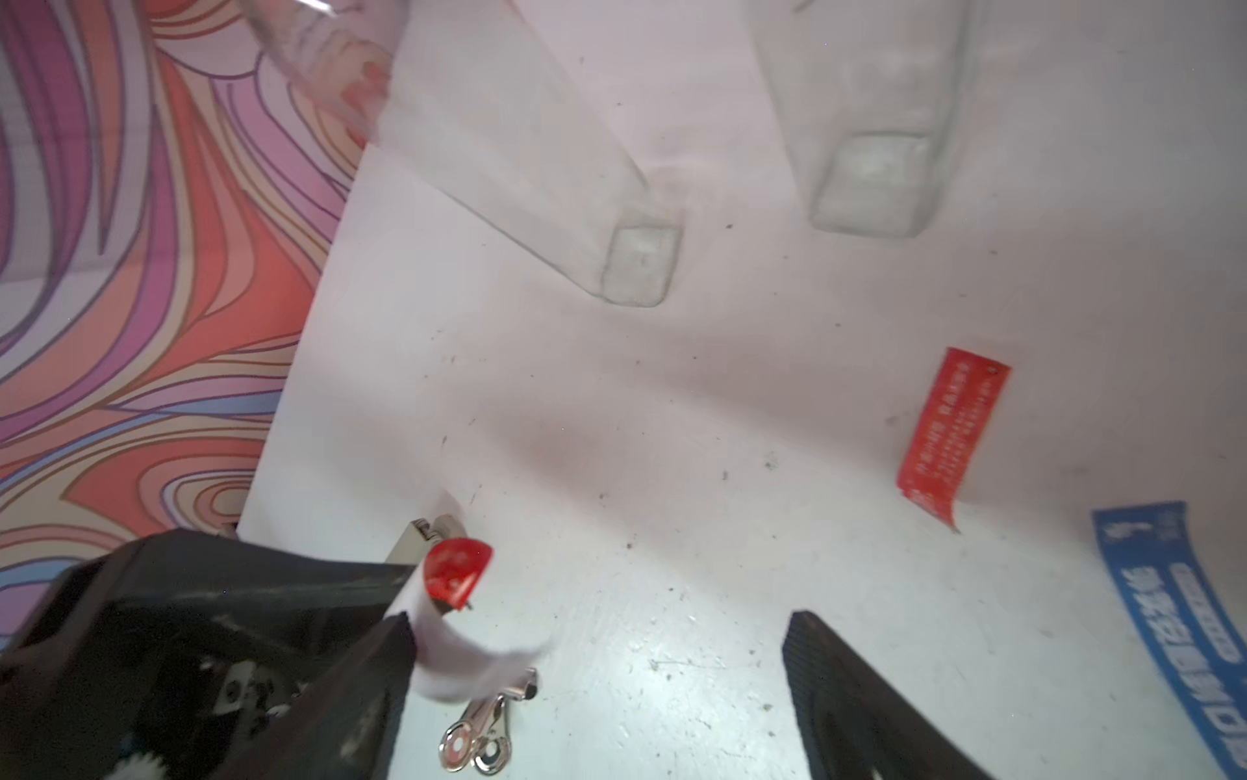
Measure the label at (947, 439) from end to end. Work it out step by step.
True size: about 6.1 cm
Edges: (923, 508), (977, 355)
Size in pixels = sqrt((977 - 923)^2 + (508 - 355)^2) = 162 px
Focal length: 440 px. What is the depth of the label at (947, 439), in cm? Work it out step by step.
Depth = focal length * true size / size in pixels = 440 * 6.1 / 162 = 16.6 cm
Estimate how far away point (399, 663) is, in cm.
9.0
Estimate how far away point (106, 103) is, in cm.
41.4
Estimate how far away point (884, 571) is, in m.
0.182
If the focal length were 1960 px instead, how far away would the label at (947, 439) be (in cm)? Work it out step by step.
Depth = focal length * true size / size in pixels = 1960 * 6.1 / 162 = 73.8 cm
